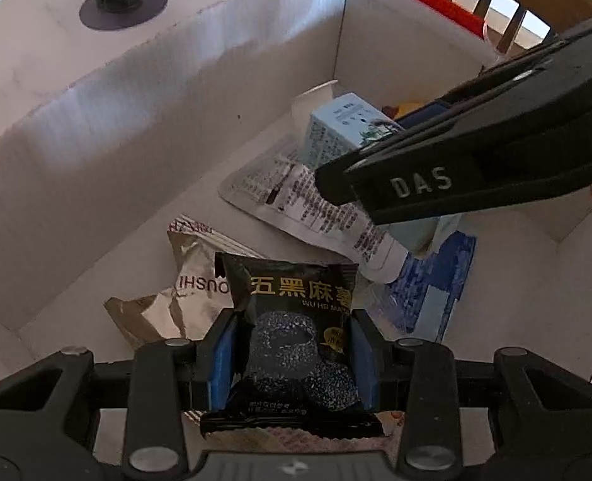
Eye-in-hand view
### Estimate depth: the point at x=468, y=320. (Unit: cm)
It's about 23.8 cm away.

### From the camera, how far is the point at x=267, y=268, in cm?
About 14.3 cm.

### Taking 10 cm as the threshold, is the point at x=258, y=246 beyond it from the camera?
Yes

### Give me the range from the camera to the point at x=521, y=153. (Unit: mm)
Around 82 mm.

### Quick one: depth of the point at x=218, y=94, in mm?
About 235 mm.

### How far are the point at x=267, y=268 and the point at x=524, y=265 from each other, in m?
~0.184 m

